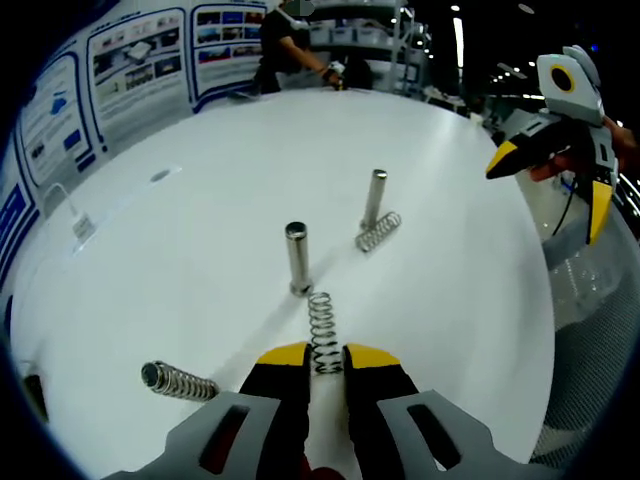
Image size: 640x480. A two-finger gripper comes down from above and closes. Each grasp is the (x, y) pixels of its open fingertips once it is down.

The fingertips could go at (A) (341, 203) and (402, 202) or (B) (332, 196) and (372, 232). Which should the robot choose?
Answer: A

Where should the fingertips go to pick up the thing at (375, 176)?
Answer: [[346, 202], [398, 204]]

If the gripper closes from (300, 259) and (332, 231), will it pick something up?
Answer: No

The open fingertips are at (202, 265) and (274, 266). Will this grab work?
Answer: No

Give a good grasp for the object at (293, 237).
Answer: [[258, 267], [340, 262]]

